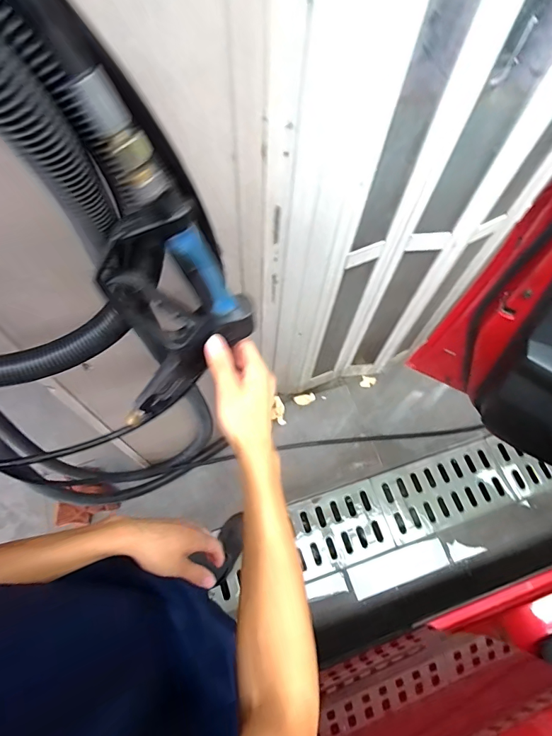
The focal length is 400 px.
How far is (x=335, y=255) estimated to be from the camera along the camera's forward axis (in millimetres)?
906

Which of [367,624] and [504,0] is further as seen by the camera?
[367,624]

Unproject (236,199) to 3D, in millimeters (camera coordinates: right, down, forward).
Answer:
(-54, -229, 540)

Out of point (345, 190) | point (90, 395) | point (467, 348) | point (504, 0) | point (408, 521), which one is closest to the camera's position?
point (504, 0)

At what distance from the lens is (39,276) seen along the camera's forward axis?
0.540 meters

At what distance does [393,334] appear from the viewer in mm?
1437

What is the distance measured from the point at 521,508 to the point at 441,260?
123.3 cm

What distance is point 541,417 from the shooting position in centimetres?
103.2

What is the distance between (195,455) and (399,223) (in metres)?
1.003

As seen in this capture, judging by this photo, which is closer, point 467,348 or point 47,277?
point 47,277

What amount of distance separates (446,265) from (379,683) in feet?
3.176

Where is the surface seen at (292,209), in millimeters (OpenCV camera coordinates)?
(32, -301, 755)

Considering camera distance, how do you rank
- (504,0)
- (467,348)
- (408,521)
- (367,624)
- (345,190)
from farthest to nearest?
(408,521) → (367,624) → (467,348) → (345,190) → (504,0)

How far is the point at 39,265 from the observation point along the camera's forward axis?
528mm

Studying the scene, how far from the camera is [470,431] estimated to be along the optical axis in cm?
162.1

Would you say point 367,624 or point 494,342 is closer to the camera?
point 494,342

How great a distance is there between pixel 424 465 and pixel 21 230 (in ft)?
4.925

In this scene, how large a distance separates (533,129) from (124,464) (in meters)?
1.544

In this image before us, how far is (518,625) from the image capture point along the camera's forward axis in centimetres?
101.8

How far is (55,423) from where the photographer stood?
1522 mm

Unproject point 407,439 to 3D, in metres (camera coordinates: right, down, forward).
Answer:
(0.536, 0.292, 1.611)

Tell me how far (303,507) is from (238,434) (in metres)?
1.155

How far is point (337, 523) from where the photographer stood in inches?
57.75
